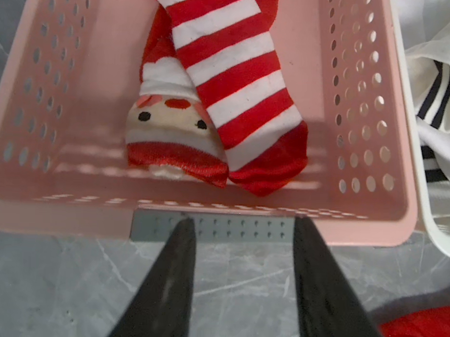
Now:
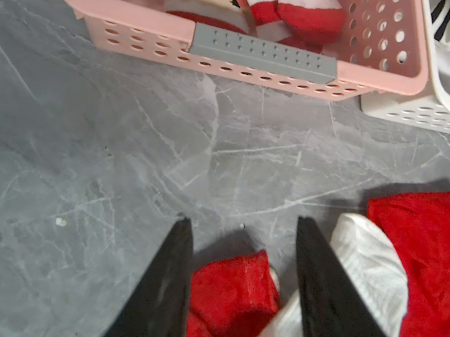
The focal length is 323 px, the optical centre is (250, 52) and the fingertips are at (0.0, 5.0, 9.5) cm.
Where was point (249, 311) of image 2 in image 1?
out of view
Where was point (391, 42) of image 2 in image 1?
[376, 159]
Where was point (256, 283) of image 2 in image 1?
out of view
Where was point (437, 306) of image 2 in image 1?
out of view
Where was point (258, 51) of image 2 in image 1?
[208, 232]
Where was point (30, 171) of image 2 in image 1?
out of view
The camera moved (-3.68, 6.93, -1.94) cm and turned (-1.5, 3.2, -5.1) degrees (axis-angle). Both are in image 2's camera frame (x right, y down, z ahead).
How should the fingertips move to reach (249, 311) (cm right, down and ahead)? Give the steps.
Same point in image 1: out of view, so can't triangulate
Estimated depth: about 19.3 cm
Right of the camera: about 0.0 cm
Down from the camera: about 14.6 cm
From the fingertips = (right, down, depth) - fingertips = (0.0, 14.6, 19.3) - (0.0, 5.0, 9.5) = (0.0, 9.6, 9.8) cm
Between the fingers? no
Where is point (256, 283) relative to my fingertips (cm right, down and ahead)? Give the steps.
Same point in image 1: out of view, so can't triangulate
Estimated depth: about 19.4 cm
Right of the camera: about 0.4 cm
Down from the camera: about 13.1 cm
From the fingertips = (right, down, depth) - fingertips = (0.4, 13.1, 19.4) - (0.0, 5.0, 9.5) = (0.4, 8.1, 9.9) cm
Between the fingers? no
